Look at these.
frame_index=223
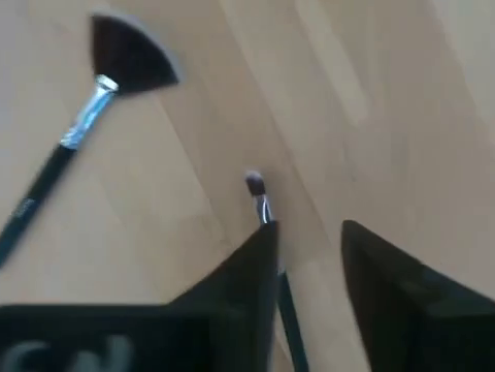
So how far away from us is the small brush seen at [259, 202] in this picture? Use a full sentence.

The estimated depth of the small brush seen at [259, 202] from the camera is 17.7 centimeters.

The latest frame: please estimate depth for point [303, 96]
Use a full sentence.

Along the camera's viewing axis, point [303, 96] is 17.2 centimeters out.

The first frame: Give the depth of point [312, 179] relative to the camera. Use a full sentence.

Point [312, 179] has a depth from the camera of 17.5 centimeters.

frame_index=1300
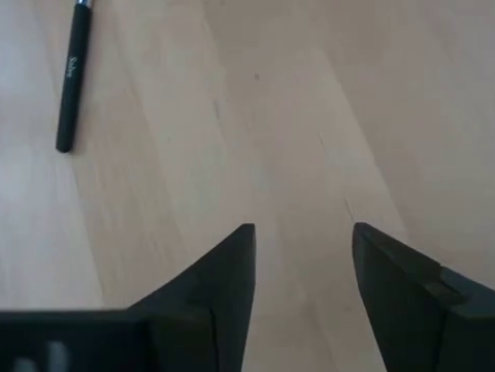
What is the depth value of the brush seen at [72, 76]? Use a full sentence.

From the lens, the brush seen at [72, 76] is about 19.2 centimeters away.

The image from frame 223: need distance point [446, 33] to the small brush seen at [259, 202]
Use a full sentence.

From point [446, 33] to the small brush seen at [259, 202] it is 13.1 centimeters.

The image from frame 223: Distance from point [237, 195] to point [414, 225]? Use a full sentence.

The straight-line distance between point [414, 225] and point [237, 195] is 9.6 centimeters.

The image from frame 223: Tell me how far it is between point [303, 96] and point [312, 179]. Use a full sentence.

Taking depth into account, point [303, 96] and point [312, 179] are 4.3 centimeters apart.

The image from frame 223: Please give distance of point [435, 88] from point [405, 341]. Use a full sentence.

In the real scene, point [435, 88] and point [405, 341] are separated by 14.8 centimeters, point to point.

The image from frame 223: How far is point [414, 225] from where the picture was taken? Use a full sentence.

In camera coordinates, point [414, 225] has a depth of 17.2 centimeters.

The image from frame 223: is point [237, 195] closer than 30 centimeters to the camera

Yep

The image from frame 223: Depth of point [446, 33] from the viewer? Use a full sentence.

Measured from the camera, point [446, 33] is 16.5 centimeters away.

